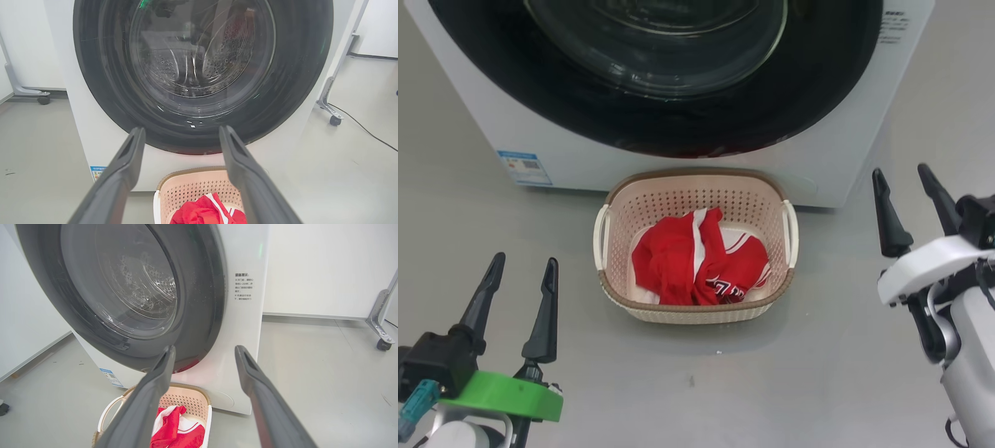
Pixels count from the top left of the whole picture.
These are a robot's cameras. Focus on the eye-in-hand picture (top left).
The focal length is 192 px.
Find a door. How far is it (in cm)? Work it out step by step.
Position in the image: (104, 58)
Opposite edges: (78, 58), (325, 58)
Span in the image = 325 - 78 = 247 px
True span ~ 44.8 cm
Depth = focal length * true span / span in the image = 192 * 44.8 / 247 = 34.8 cm
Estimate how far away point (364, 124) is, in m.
1.00
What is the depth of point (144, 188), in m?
0.54
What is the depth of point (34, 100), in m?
1.02
